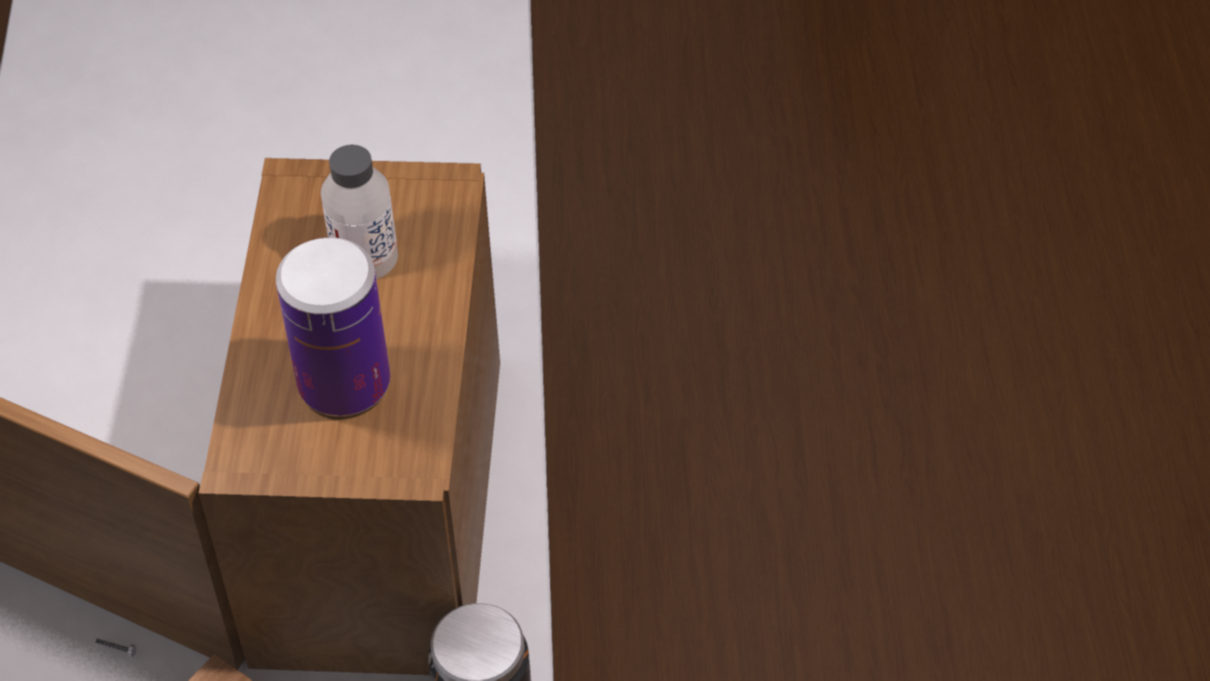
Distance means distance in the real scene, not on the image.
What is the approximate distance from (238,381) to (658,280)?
1.595 metres

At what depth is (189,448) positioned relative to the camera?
1.834m

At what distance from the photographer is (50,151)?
2.045 metres

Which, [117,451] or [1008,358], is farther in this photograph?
[1008,358]

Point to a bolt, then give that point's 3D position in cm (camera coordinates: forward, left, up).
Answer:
(109, 644), at (171.1, 38.2, -23.4)

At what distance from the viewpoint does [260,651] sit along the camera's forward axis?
1.681 m

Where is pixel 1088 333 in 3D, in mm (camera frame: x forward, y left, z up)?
(3061, -667, 10)

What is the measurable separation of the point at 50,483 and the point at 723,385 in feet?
4.979

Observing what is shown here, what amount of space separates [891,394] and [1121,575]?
1.299 feet

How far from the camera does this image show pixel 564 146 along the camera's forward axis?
10.811 ft

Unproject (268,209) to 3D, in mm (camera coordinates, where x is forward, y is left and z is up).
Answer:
(1678, 254, 99)

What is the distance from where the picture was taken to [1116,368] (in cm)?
302.2

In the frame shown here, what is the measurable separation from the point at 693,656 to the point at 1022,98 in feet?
3.578

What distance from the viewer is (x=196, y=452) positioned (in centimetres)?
183.1

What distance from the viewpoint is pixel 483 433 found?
5.750 ft

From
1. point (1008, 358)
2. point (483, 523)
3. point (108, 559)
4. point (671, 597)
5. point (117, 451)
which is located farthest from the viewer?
point (1008, 358)

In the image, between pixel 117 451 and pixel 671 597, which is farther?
pixel 671 597

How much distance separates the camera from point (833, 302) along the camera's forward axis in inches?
122.13

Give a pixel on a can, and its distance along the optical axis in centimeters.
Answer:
(334,326), 147.3 centimeters
